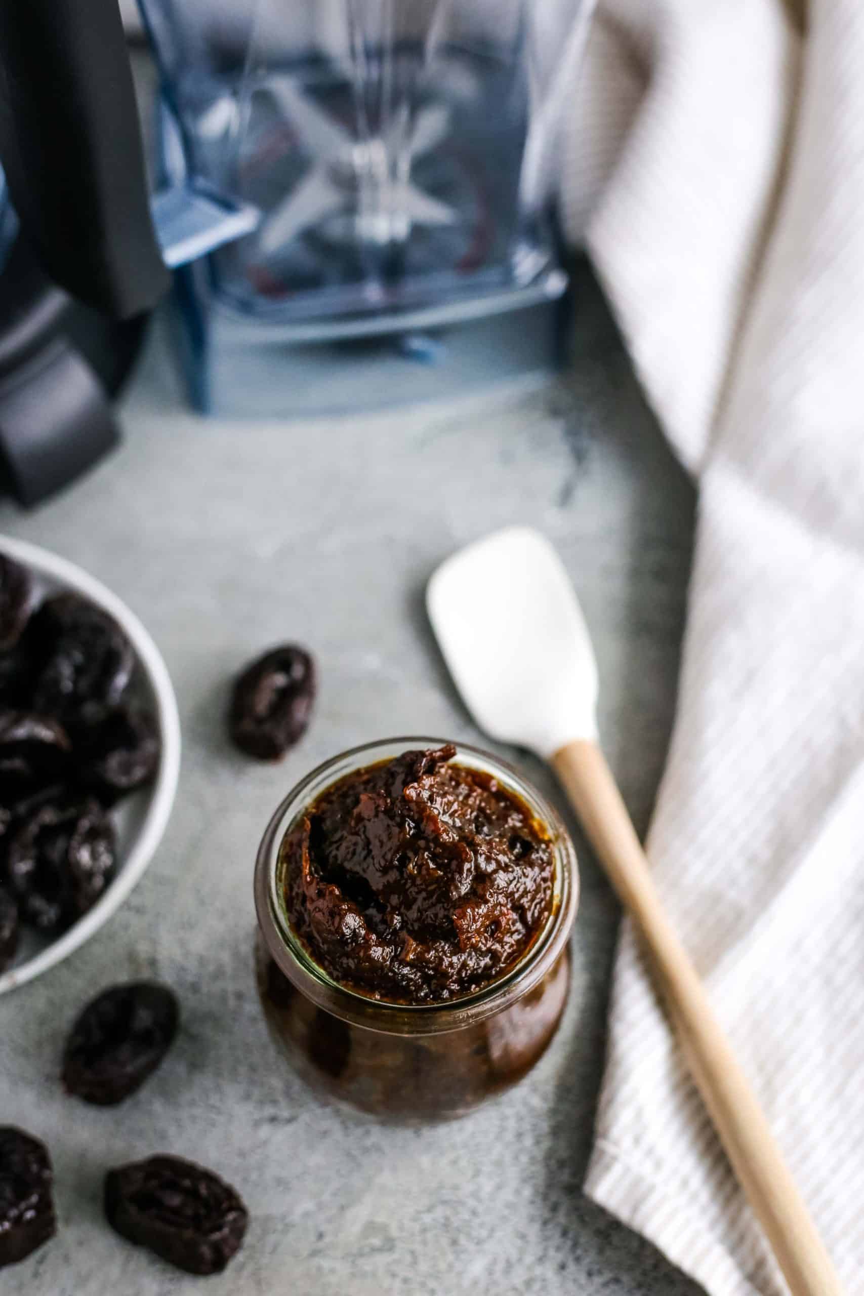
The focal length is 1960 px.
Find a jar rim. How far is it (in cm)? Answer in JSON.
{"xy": [392, 1007], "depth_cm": 41.0}
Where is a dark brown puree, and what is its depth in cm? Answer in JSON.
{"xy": [418, 879], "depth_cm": 41.1}
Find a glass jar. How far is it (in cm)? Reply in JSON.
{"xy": [403, 1033], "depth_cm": 41.2}
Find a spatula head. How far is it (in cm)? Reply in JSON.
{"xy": [517, 640], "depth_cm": 53.7}
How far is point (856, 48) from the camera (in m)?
0.558
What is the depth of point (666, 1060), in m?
0.482
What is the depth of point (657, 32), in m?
0.576
